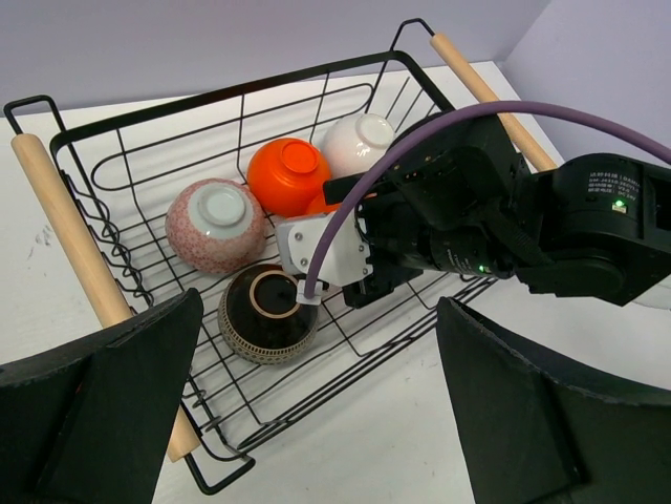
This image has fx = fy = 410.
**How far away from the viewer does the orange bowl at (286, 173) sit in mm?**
493 mm

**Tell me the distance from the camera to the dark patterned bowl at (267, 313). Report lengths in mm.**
401 mm

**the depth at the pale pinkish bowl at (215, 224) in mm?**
435 mm

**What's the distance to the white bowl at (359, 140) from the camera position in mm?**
536 mm

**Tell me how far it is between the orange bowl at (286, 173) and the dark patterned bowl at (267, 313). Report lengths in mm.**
180 mm

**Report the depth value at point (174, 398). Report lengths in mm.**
126 mm

